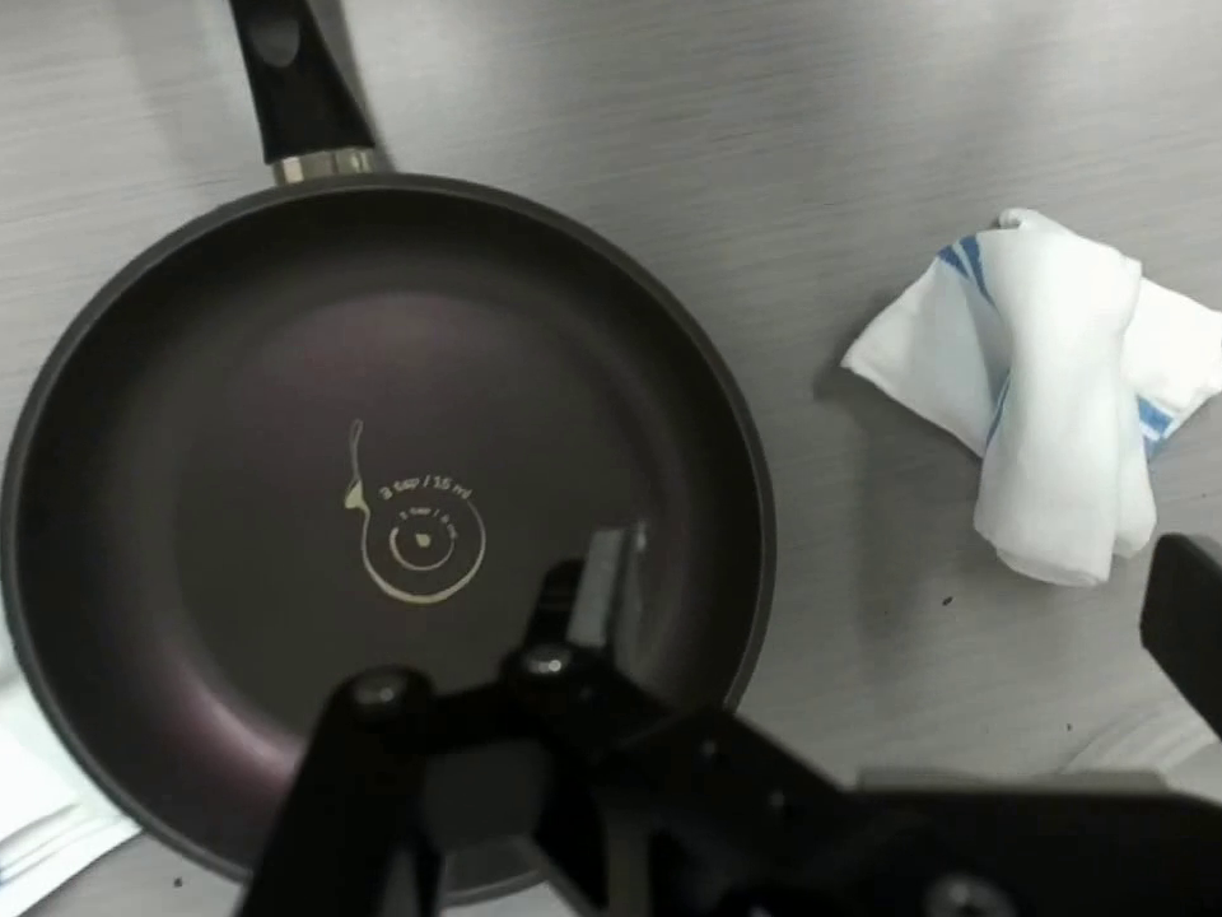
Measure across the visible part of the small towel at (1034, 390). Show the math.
True size: about 13.8 cm
Opposite edges: (891, 302), (1148, 460)
Apparent size = sqrt((1148 - 891)^2 + (460 - 302)^2) = 302 px
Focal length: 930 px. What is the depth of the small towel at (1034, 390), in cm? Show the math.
Depth = focal length * true size / apparent size = 930 * 13.8 / 302 = 42.5 cm
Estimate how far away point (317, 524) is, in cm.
43.8
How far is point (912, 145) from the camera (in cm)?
45.1
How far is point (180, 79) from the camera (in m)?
0.41
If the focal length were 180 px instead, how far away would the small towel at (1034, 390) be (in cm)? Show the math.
Depth = focal length * true size / apparent size = 180 * 13.8 / 302 = 8.2 cm
